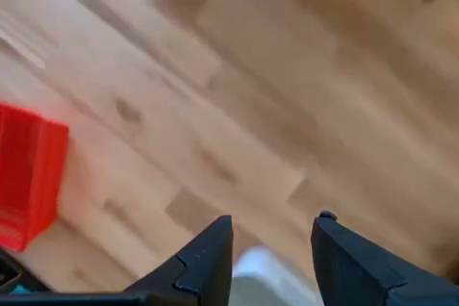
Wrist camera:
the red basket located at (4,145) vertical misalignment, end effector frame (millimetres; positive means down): 40
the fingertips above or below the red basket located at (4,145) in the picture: below
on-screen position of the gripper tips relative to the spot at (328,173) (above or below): below
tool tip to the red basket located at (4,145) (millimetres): 392
